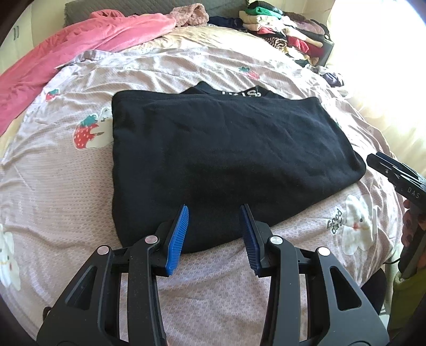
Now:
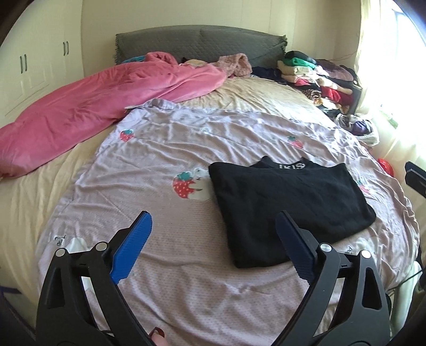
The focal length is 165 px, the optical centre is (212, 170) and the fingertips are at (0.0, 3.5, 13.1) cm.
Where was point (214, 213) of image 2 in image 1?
[111, 164]
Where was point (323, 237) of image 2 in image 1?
[298, 196]
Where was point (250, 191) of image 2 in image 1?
[165, 123]
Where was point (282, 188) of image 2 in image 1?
[221, 116]
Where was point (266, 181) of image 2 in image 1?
[195, 109]
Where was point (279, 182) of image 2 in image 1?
[218, 109]
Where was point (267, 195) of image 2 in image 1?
[195, 128]
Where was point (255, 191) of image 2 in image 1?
[174, 123]
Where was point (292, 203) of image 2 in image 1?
[239, 137]
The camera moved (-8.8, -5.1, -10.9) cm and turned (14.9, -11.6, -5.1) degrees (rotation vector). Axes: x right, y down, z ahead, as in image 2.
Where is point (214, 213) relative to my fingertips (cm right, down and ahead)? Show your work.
In image 1: (111, 164)
Lens distortion: too large to triangulate
Depth by eye: about 29.8 cm
Right of the camera: about 0.3 cm
Down from the camera: about 8.1 cm
Offset = (right, down, depth) - fingertips = (0.3, 8.1, 29.8) - (0.0, 3.5, 13.1) = (0.3, 4.6, 16.7) cm
Between the fingers? no
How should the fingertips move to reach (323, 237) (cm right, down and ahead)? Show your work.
In image 1: (298, 196)
Lens distortion: too large to triangulate
Depth by eye: about 24.5 cm
Right of the camera: about 21.3 cm
Down from the camera: about 13.1 cm
Offset = (right, down, depth) - fingertips = (21.3, 13.1, 24.5) - (0.0, 3.5, 13.1) = (21.3, 9.6, 11.4) cm
Between the fingers? no
